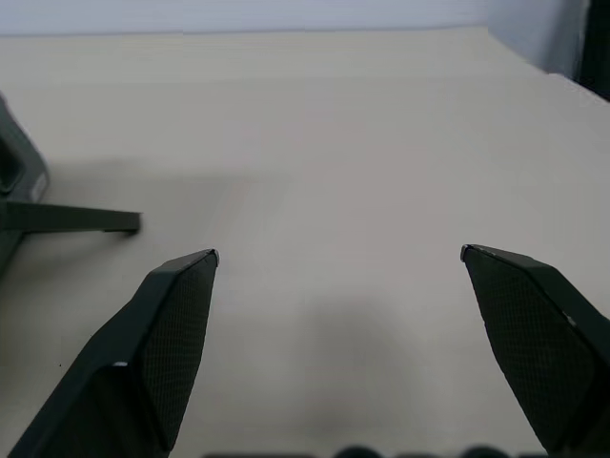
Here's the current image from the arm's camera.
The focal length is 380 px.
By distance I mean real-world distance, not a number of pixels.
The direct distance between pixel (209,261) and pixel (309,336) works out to 0.068 m.
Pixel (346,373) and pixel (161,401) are 0.087 m apart.
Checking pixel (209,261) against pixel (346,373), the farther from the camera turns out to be pixel (346,373).
